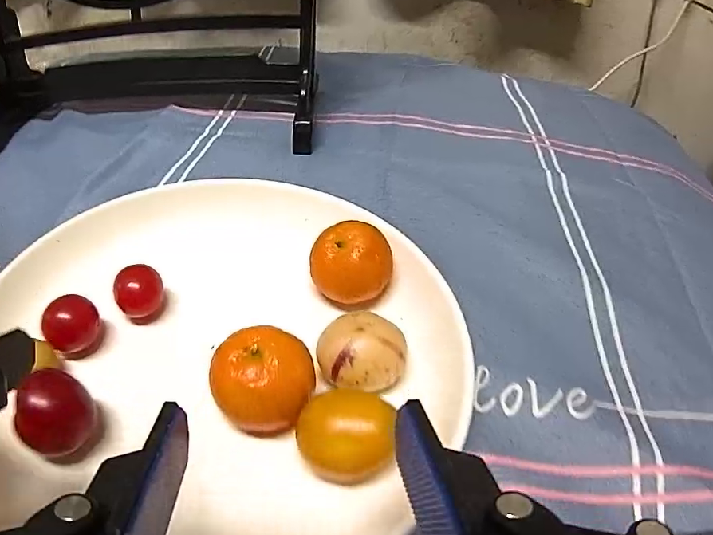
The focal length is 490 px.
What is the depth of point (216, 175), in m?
0.385
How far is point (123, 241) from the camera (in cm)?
29.2
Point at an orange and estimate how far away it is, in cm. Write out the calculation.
Position in the image: (262, 378)
Edges: (234, 424), (285, 333)
Apparent span = √((285 - 234)² + (424 - 333)²) = 104 px
Actual span ≈ 4.4 cm
Distance from the camera = focal length · actual span / apparent span = 490 · 4.4 / 104 = 20.7 cm
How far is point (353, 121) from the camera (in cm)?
43.9
